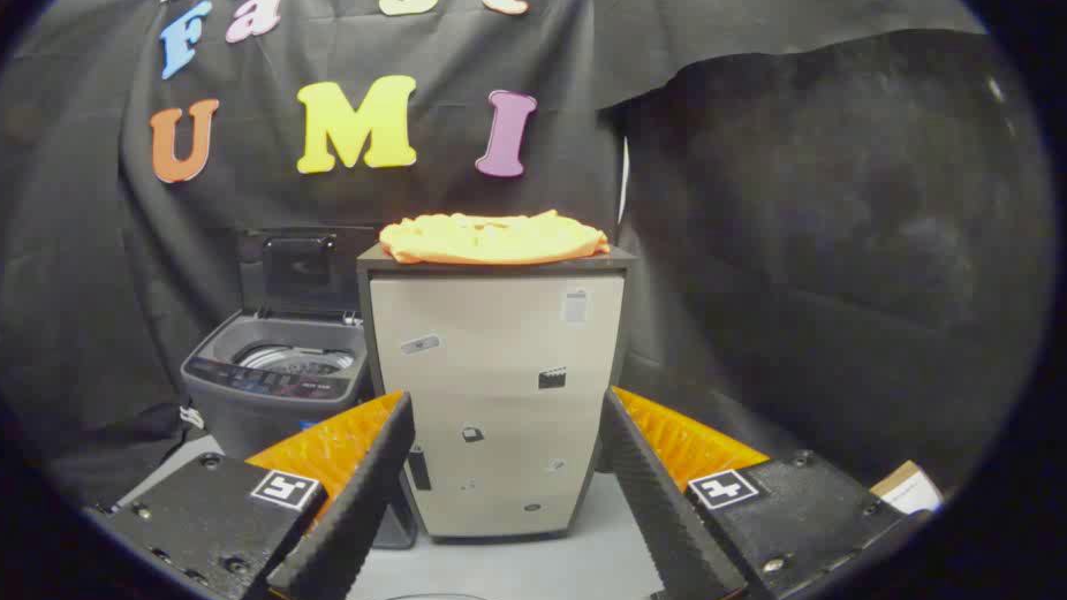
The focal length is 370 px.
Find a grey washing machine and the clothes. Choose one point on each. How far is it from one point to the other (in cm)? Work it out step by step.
Grey washing machine: pixel (278, 384), depth ≈ 50.0 cm
Clothes: pixel (492, 237), depth ≈ 54.4 cm
Gap in the image plane ≈ 46.7 cm
Depth gap = 54.4 − 50.0 = 4.4 cm
Straight-line distance = √(gap in the image plane² + depth gap²) = √(46.7² + 4.4²) = 46.9 cm
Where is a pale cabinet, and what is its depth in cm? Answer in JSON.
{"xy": [498, 397], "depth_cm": 50.9}
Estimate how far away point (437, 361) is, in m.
0.479
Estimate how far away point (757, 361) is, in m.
0.590
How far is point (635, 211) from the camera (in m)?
1.038
